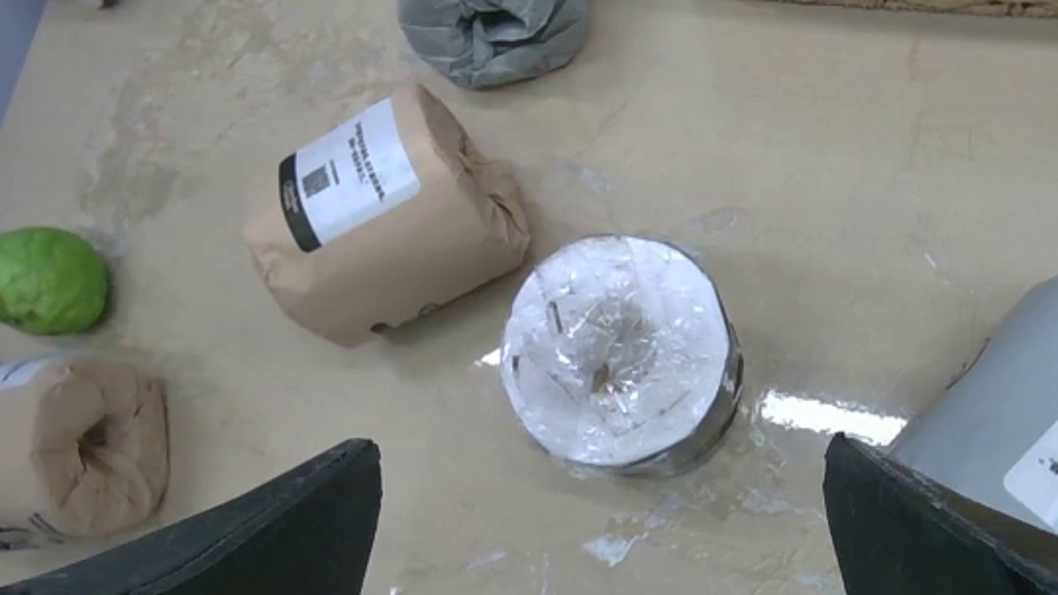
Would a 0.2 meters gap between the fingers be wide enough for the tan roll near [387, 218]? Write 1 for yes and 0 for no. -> 1
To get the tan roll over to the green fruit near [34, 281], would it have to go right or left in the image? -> left
